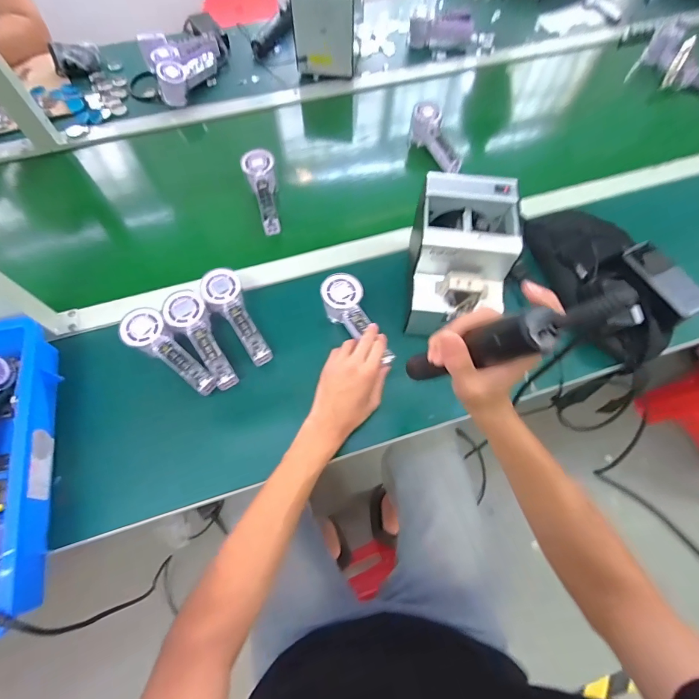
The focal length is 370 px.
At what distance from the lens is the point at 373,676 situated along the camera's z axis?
17.59 inches

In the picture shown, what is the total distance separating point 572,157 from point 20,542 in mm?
1739

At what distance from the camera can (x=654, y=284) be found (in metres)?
0.559

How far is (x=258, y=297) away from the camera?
0.602 metres

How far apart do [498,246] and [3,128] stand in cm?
103.0

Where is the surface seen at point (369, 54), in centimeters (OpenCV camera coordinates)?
(5.0, -75.2, 96.1)

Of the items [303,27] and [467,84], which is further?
[467,84]

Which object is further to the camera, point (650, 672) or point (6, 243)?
point (6, 243)

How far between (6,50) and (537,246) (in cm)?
124.2

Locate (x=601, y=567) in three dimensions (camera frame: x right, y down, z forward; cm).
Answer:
(23.3, 20.3, 34.0)

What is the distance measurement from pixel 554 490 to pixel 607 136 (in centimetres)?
131.6

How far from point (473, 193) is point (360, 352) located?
0.262 m

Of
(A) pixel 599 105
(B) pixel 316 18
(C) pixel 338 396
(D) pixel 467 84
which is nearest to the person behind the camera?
(C) pixel 338 396

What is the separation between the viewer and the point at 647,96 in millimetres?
974

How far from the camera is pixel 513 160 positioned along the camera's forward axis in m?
1.521

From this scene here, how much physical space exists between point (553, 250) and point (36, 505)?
2.623ft

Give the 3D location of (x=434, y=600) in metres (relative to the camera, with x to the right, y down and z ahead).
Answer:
(0.122, 0.359, 0.523)

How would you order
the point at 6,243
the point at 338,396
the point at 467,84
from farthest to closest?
the point at 467,84, the point at 6,243, the point at 338,396

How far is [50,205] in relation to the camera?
1.020 metres

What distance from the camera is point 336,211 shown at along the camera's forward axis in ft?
3.763

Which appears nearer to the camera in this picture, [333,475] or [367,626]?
[367,626]

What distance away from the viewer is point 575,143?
130.1 centimetres

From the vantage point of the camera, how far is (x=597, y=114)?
3.836 ft
